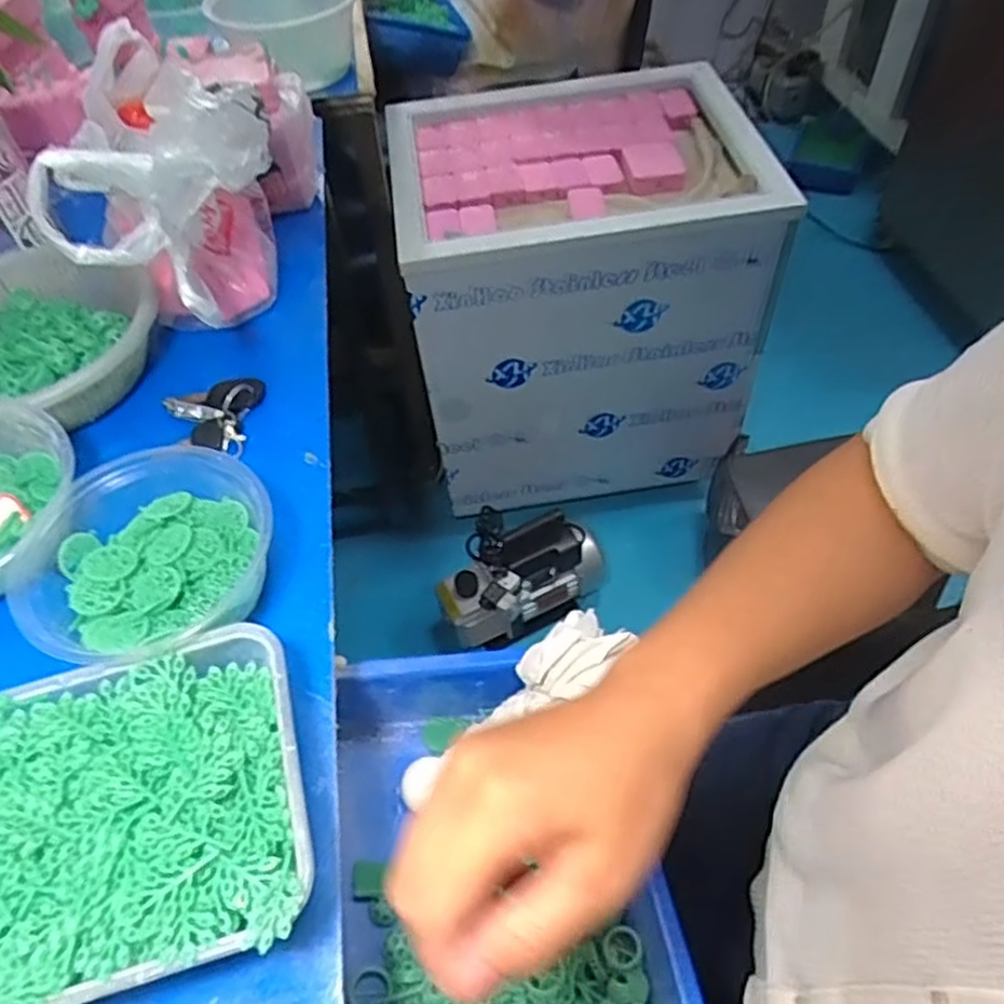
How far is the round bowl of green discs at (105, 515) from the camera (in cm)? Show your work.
Edges: (11, 566), (267, 564)
Actual span ≈ 14.8 cm
Span in pixels = √((267 − 11)² + (566 − 564)²) = 256 px
Focal length ≈ 740 px
Distance = focal length × actual span / span in pixels = 740 × 14.8 / 256 = 42.8 cm
